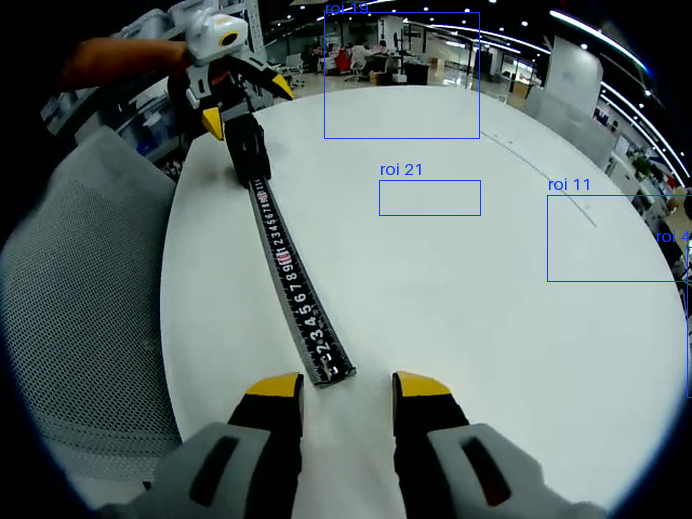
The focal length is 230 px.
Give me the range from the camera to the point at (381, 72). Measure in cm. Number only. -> 321.9
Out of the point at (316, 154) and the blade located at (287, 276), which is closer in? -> blade located at (287, 276)
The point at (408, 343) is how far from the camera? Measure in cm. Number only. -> 14.7
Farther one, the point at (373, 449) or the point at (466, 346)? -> point at (466, 346)
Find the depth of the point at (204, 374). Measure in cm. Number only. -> 13.5
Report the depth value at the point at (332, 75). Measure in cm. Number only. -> 385.7
